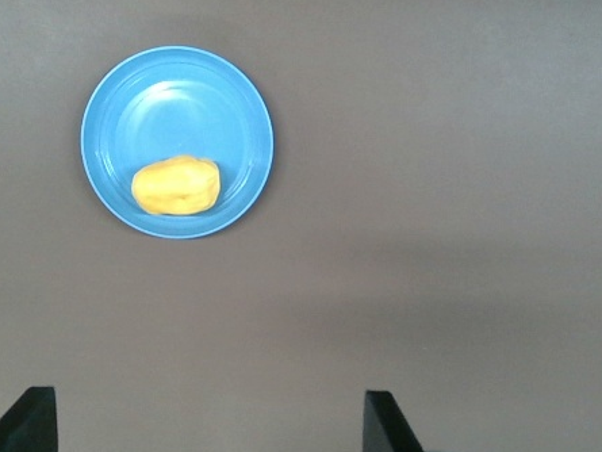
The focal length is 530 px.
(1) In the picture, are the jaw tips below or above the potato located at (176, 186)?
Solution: Below.
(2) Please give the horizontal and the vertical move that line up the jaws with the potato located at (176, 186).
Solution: Left 6 cm, then up 4 cm.
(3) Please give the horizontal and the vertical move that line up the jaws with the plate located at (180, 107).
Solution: Left 6 cm, then up 12 cm.
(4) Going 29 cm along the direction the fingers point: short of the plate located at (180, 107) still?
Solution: Yes.
